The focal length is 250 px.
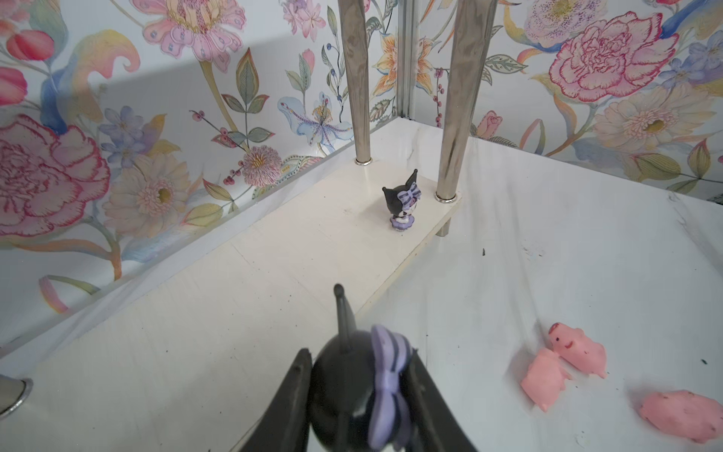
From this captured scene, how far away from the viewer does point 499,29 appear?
0.540 meters

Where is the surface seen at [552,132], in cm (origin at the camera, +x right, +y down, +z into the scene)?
(43.2, -18.0, 56.3)

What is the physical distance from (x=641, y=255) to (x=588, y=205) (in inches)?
3.92

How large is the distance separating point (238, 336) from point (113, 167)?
1.074 ft

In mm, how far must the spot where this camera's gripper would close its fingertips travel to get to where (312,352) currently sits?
152

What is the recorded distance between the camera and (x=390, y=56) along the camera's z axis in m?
0.683

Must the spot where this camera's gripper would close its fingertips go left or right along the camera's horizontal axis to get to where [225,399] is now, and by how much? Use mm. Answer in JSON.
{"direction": "left", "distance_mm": 107}

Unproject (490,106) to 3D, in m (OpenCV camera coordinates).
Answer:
(0.328, -0.259, 0.625)

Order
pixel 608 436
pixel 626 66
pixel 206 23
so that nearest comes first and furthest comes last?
pixel 608 436
pixel 206 23
pixel 626 66

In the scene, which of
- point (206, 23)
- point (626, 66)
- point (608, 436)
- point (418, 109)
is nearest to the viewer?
point (608, 436)

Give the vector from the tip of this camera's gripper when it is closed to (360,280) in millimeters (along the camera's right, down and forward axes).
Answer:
(3, 11, 182)

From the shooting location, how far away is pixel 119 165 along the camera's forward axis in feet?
1.233

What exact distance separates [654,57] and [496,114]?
0.835 feet

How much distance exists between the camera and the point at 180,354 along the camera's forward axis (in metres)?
0.236

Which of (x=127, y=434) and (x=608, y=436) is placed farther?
(x=608, y=436)

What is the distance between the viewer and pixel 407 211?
0.970 ft

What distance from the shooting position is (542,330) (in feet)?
0.942

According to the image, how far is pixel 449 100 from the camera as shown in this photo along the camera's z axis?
0.918ft

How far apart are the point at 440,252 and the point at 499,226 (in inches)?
4.35

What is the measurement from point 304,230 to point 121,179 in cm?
29.8

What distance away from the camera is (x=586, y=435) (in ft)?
0.730

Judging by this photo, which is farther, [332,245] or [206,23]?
[206,23]

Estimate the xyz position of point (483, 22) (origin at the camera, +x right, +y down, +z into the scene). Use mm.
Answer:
(113, -164, 227)

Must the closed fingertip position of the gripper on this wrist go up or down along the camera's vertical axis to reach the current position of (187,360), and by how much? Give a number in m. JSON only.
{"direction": "down", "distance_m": 0.069}

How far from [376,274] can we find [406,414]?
0.205 m

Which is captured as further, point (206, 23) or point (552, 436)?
point (206, 23)

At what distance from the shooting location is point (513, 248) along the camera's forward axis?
370 millimetres
